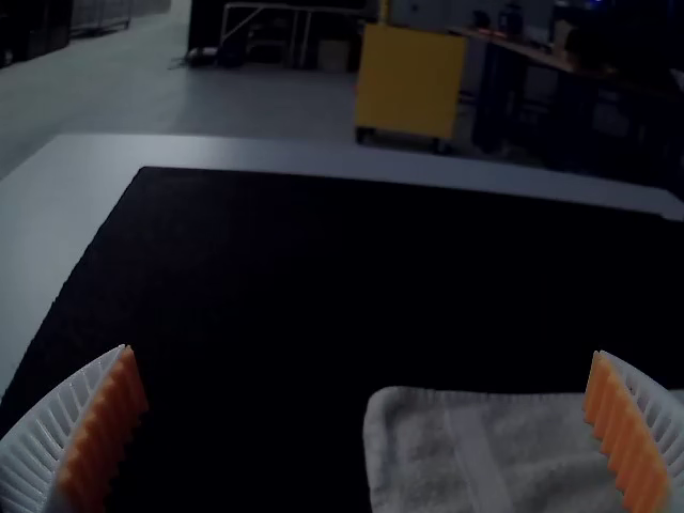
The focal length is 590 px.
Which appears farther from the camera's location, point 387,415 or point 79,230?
point 79,230

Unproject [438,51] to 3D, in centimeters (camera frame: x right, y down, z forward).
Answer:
(47.4, -145.5, 373.6)

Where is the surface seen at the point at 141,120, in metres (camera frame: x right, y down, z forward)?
(-1.766, -1.143, 4.160)

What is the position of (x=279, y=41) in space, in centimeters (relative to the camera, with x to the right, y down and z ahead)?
(-111.4, -282.5, 683.3)

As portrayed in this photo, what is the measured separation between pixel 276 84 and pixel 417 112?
244.9 centimetres

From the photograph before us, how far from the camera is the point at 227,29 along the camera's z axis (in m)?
6.65

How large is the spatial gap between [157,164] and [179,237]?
1.145ft

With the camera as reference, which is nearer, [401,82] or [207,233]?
[207,233]

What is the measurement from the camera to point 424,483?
0.36m

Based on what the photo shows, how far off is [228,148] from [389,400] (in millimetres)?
745

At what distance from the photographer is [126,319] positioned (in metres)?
0.48

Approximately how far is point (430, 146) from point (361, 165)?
11.142 feet

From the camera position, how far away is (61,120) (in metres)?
3.99

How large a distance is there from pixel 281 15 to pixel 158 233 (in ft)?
22.39

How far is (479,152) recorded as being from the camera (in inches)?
177.30

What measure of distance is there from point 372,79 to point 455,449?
3779 mm

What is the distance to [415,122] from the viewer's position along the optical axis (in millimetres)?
4025

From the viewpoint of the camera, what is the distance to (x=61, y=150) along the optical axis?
95.3 centimetres

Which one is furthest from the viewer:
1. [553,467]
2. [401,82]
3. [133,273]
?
[401,82]

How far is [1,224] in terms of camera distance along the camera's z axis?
2.131ft

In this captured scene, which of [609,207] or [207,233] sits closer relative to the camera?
[207,233]

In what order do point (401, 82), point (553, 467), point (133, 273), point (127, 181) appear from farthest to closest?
point (401, 82)
point (127, 181)
point (133, 273)
point (553, 467)

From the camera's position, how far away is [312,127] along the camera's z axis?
443.8cm
